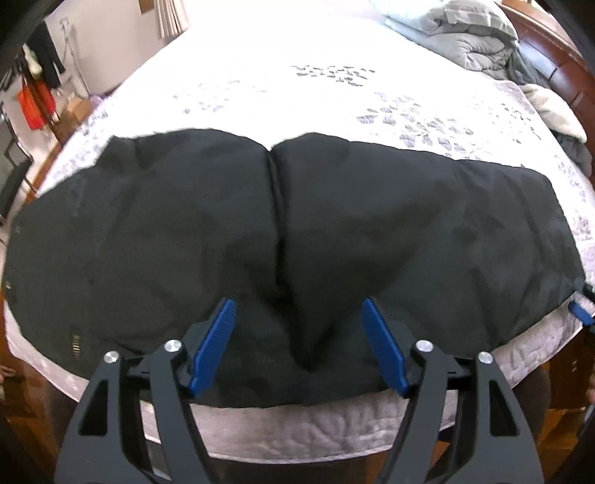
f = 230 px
[request] what depth is the spot at pixel 375,183 at
Report lengths in cm. Just the number.
[reply] 17.4
[request] how far apart the spot at pixel 371,419 and the spot at pixel 176,328
Report lengths in cm. Just the number.
[reply] 15.6
[request] Which is nearest the camera out of the spot at pixel 176,328 and the spot at pixel 149,173?
[reply] spot at pixel 176,328
[request] Depth of the spot at pixel 362,76 minus depth of the spot at pixel 385,282? Report lengths in cm. Just the number.
[reply] 21.3
